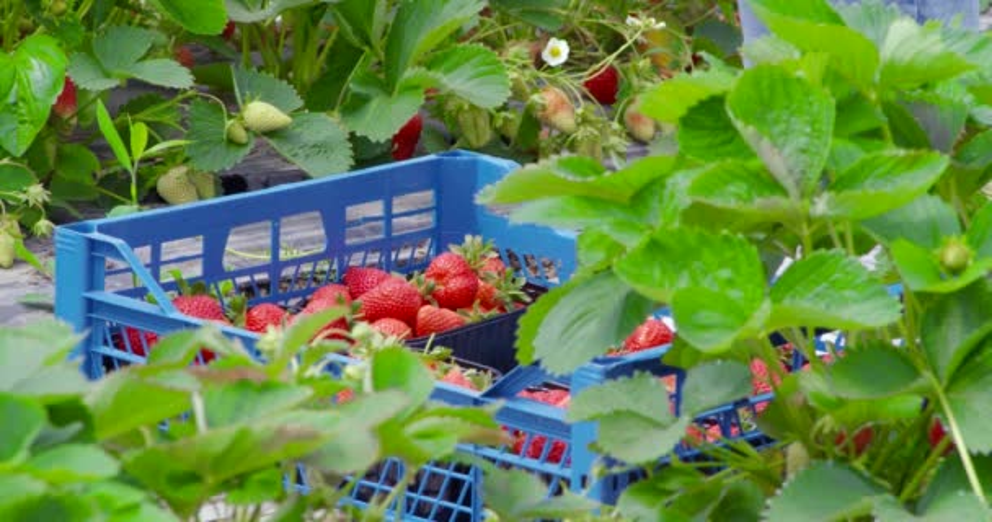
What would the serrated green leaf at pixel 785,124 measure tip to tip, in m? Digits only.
0.06
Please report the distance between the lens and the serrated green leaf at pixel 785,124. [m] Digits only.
1.33
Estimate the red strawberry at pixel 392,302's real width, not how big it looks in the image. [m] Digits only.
0.03
